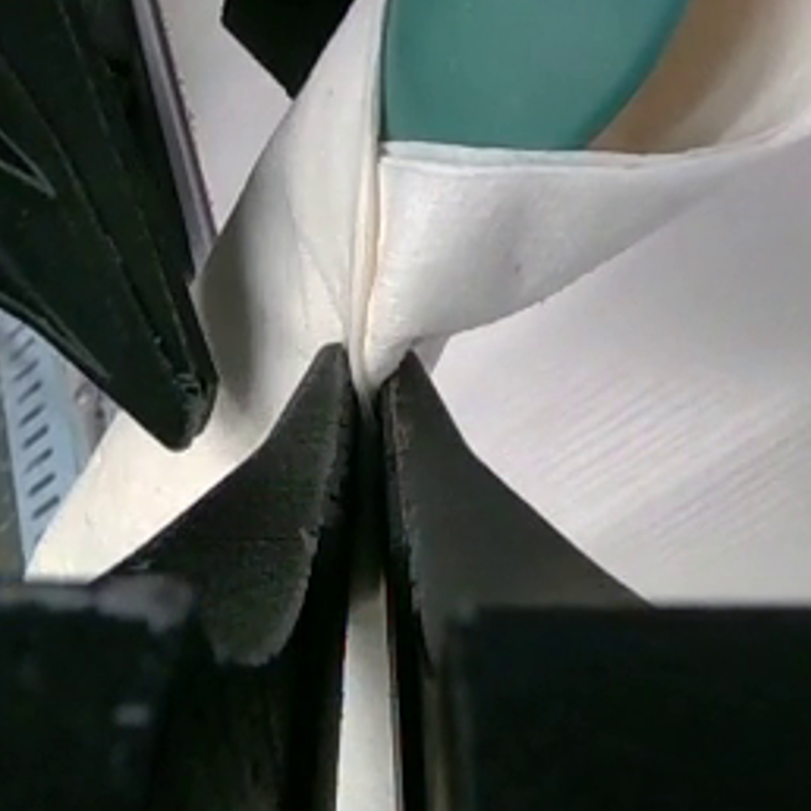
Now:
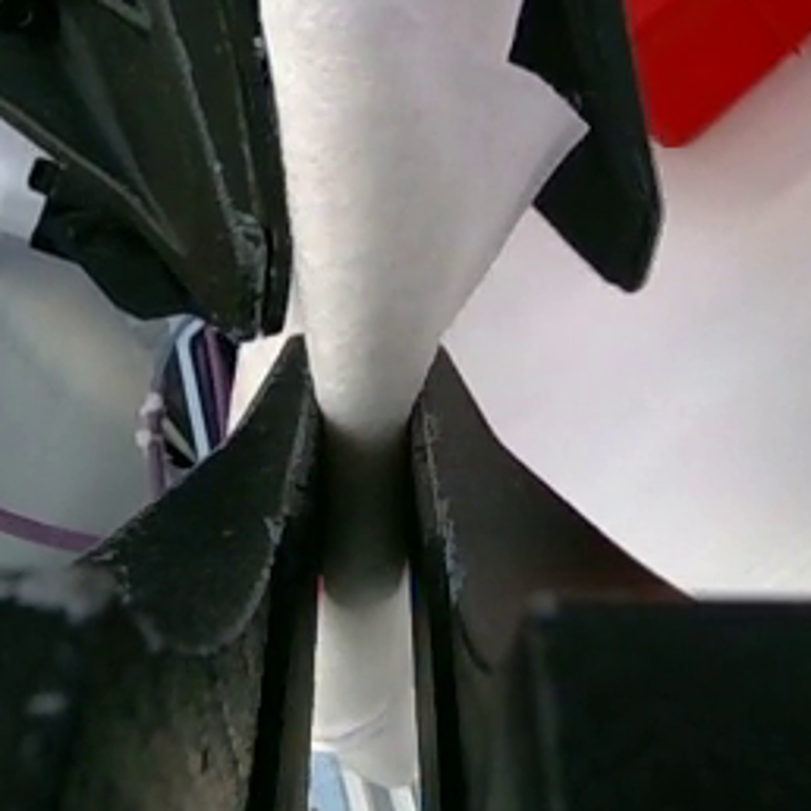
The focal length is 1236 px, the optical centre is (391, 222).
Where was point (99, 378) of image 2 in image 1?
out of view
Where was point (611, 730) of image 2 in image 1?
on the gripper
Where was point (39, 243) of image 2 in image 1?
out of view
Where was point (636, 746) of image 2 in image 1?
on the gripper
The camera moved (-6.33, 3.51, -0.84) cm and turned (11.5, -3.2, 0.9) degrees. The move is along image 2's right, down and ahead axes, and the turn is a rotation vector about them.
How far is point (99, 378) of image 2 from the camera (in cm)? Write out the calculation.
In image 1: out of view, so can't triangulate
Estimated depth ~ 66.6 cm
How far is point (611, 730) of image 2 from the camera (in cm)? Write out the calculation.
In image 1: it moves with the camera, so can't triangulate
Estimated depth ~ 3.5 cm
